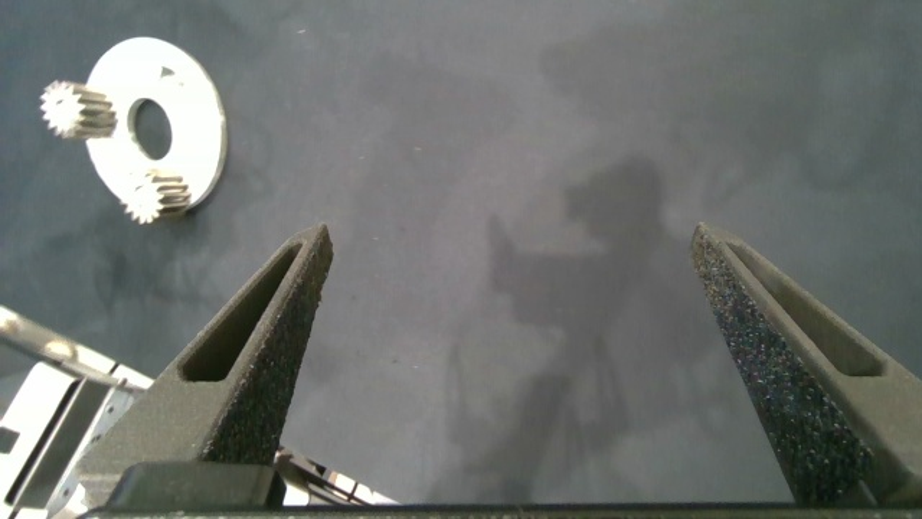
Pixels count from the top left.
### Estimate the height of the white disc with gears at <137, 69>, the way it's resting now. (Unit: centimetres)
Its top is 1.6 centimetres up.

